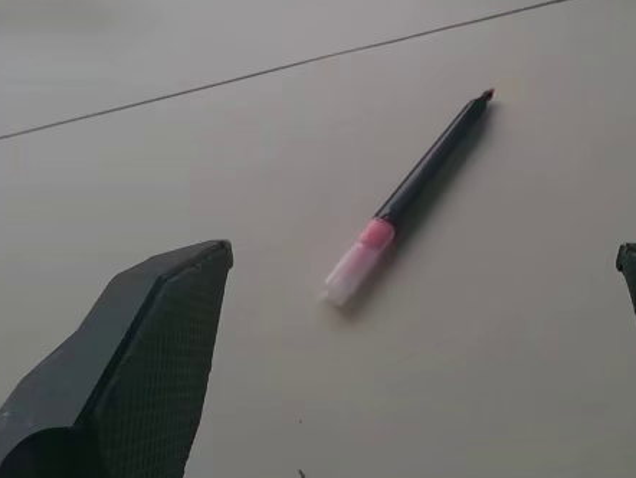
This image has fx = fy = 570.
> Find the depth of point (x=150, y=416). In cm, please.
about 7 cm
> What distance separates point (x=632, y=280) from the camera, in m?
about 0.10 m
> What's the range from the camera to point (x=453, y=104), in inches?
about 9 in
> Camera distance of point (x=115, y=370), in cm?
about 6 cm
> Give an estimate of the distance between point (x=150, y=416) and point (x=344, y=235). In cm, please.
about 13 cm
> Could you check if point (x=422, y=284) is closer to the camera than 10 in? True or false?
true
